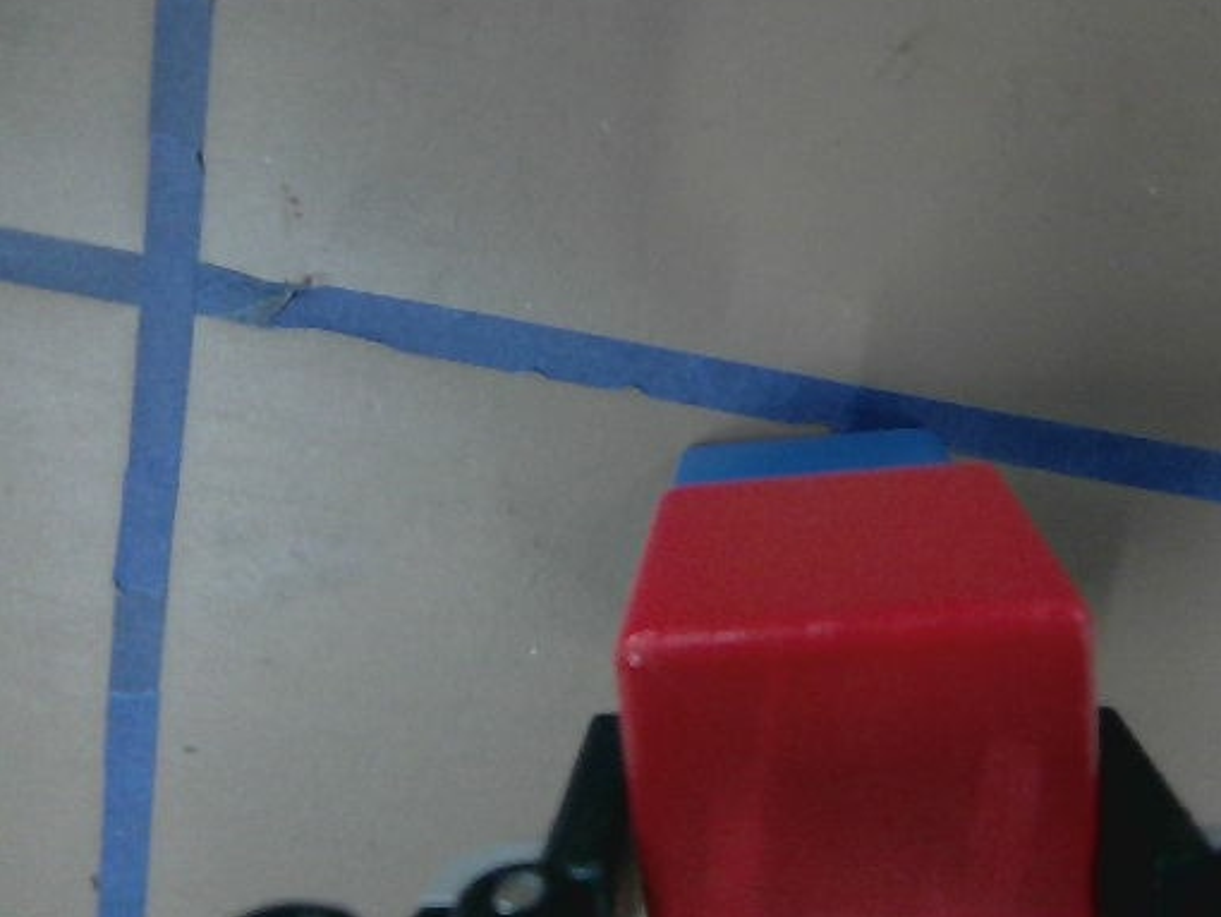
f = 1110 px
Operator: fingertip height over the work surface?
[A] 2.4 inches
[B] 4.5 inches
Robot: A
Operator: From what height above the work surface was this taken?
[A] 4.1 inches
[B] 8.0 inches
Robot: B
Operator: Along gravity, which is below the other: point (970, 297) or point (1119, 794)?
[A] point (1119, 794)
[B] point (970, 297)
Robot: B
